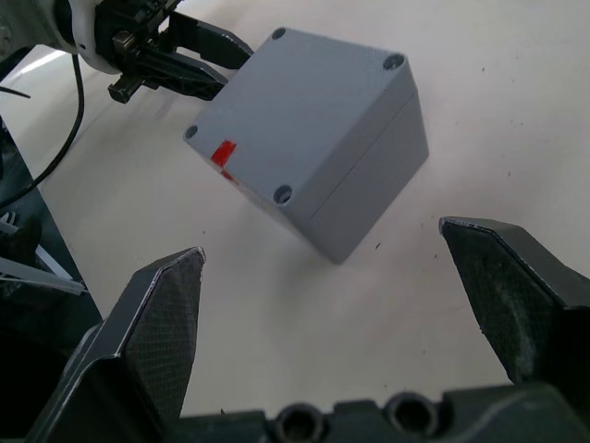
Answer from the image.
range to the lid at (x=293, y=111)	5 in.
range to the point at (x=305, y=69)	6 in.
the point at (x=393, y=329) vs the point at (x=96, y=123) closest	The point at (x=393, y=329).
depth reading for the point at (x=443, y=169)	7 in.
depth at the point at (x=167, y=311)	3 in.
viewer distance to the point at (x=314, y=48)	6 in.
